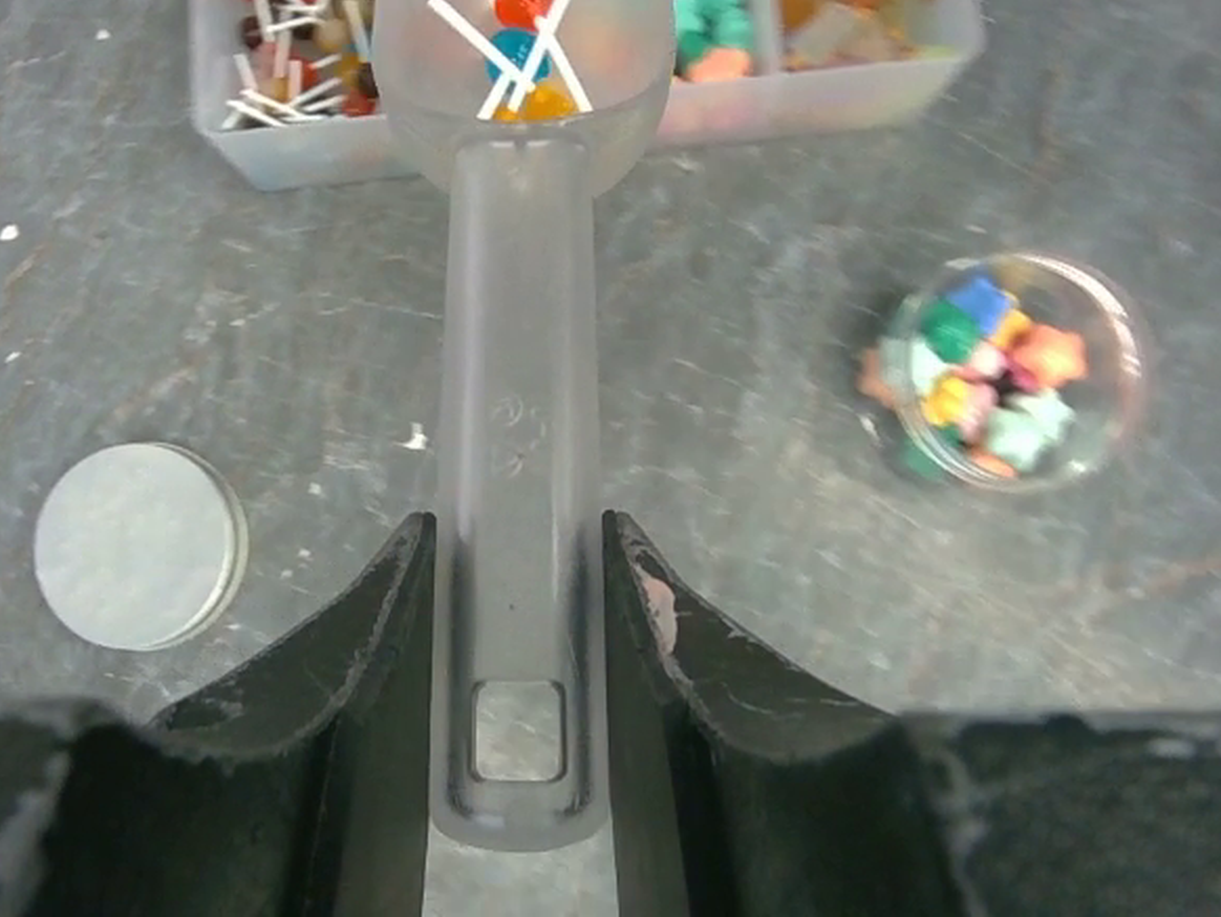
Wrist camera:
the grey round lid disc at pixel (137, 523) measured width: 8.5 cm
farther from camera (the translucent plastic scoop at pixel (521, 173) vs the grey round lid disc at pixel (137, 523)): the grey round lid disc
